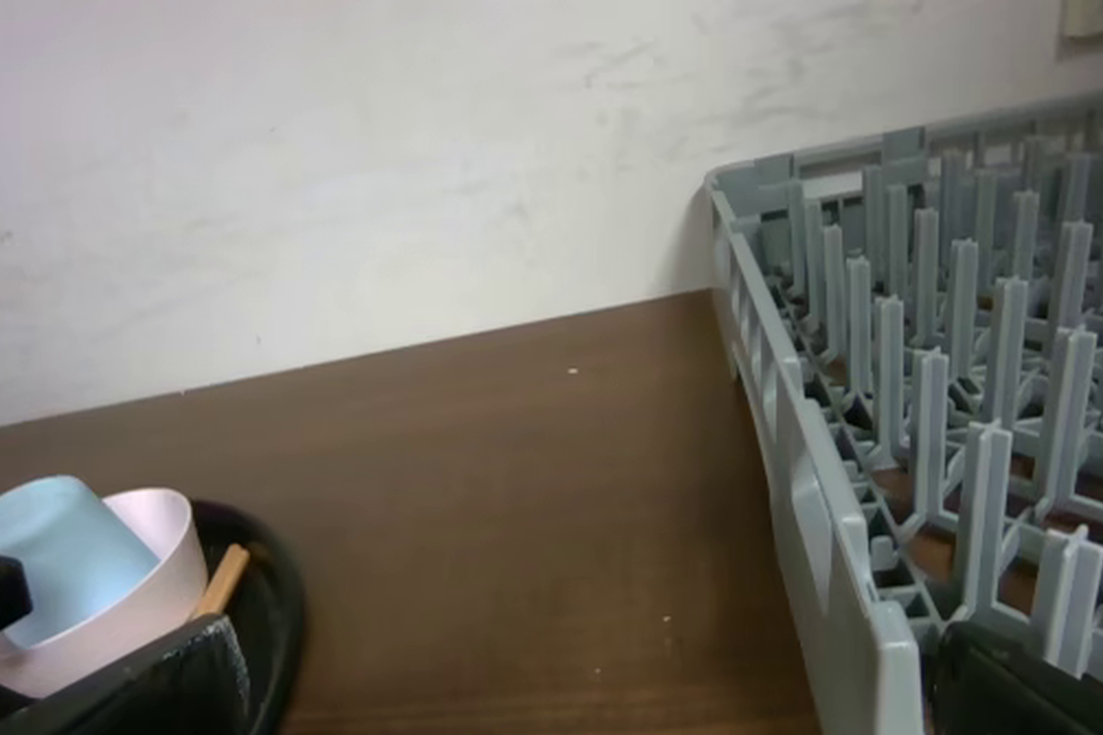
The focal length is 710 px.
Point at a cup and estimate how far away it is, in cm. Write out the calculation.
Location: (44, 525)
Opposite edges: (20, 487), (92, 615)
Size in pixels = √((92 − 20)² + (615 − 487)²) = 147 px
Actual size ≈ 7.1 cm
Depth = focal length × actual size ÷ size in pixels = 710 × 7.1 ÷ 147 = 34.3 cm
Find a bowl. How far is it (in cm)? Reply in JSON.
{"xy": [40, 668], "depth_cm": 31.7}
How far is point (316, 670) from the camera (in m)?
0.332
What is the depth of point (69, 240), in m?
0.607
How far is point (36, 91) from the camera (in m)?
0.552
